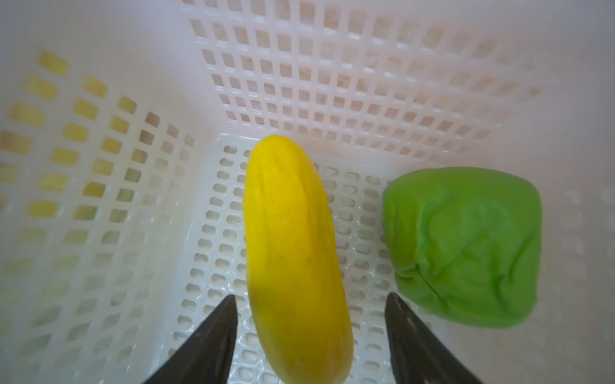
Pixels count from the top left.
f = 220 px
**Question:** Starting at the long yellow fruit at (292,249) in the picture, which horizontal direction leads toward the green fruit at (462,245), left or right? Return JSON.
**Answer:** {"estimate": "right"}

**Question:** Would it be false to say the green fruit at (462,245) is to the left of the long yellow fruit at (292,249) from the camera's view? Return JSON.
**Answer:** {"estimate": "yes"}

